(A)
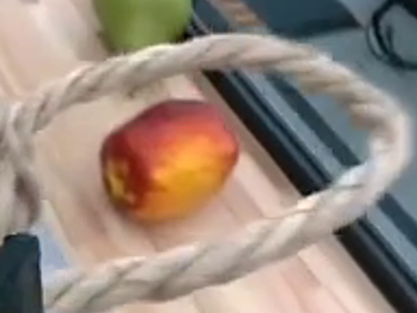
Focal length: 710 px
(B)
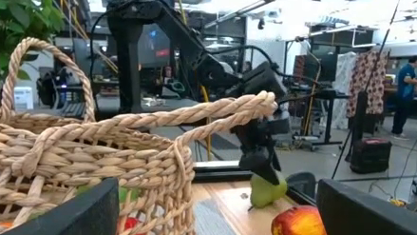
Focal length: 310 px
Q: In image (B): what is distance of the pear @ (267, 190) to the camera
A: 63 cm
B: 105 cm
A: A: 63 cm
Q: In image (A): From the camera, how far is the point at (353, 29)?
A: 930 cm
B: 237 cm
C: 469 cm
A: B: 237 cm
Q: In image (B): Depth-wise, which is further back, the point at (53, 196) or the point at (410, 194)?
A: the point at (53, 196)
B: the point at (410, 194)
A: B: the point at (410, 194)
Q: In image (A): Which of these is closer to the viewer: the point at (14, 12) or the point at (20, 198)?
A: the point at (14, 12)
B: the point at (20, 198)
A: B: the point at (20, 198)
